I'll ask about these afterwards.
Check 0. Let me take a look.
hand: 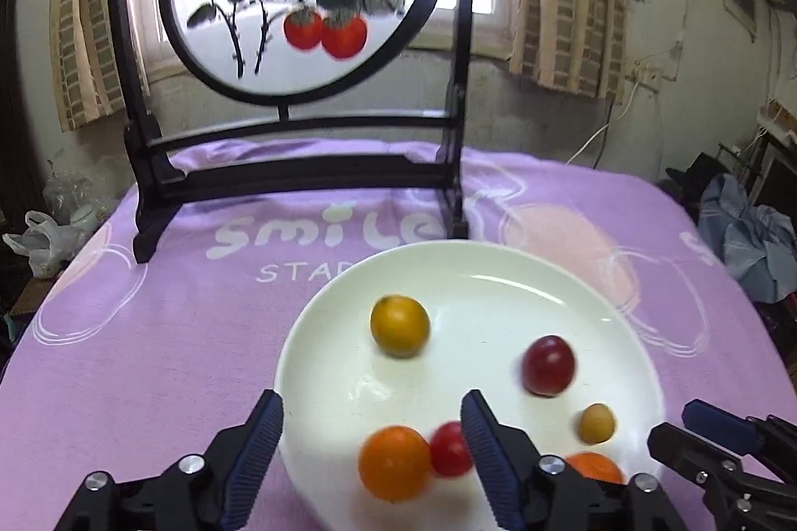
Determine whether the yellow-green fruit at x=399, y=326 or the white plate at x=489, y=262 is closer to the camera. It's the yellow-green fruit.
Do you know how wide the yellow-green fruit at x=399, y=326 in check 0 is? My estimate is 0.038 m.
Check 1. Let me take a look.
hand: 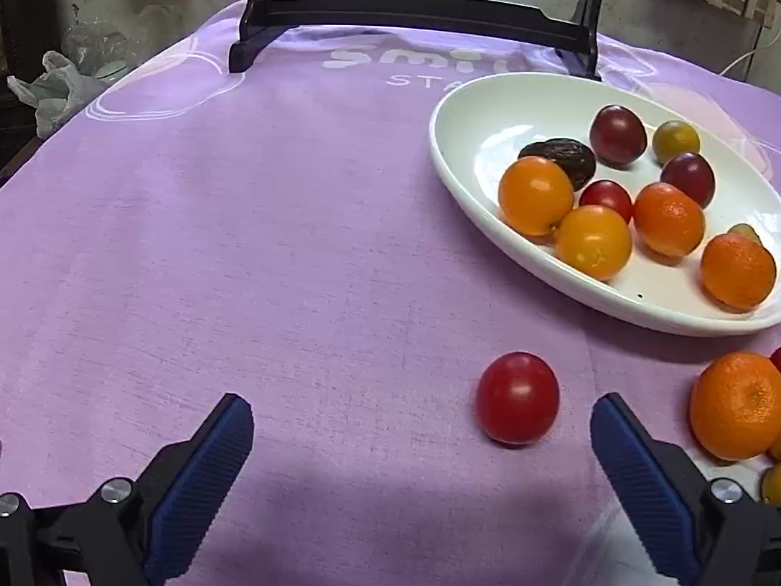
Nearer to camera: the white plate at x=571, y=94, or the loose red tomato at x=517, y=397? The loose red tomato sits closer.
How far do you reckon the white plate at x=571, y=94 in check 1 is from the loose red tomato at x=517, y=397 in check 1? Around 0.272 m, point to point.
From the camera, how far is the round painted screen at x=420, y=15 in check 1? Close to 0.395 m.
